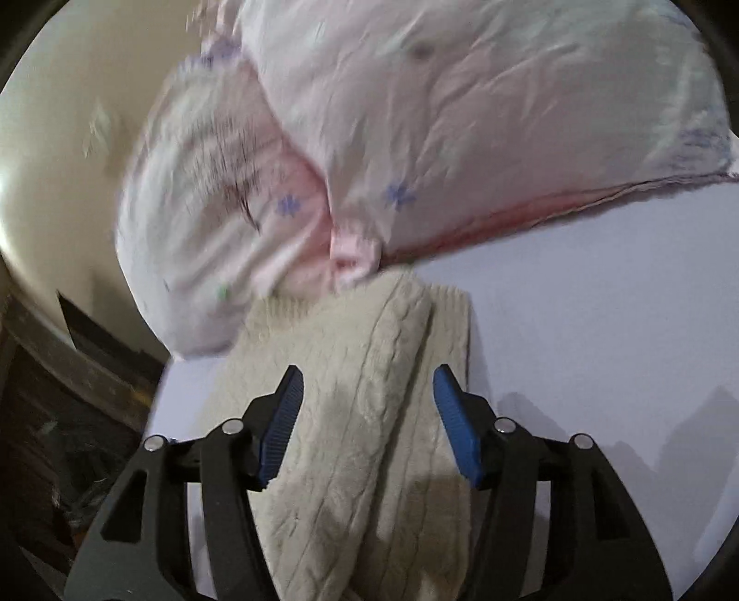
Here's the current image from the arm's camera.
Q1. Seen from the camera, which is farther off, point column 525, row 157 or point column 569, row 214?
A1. Point column 569, row 214

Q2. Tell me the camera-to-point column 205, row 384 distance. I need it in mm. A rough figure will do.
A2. Approx. 407 millimeters

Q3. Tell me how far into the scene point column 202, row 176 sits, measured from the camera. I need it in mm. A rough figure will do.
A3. Approx. 243 millimeters

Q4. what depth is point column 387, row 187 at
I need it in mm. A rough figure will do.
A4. Approx. 194 millimeters

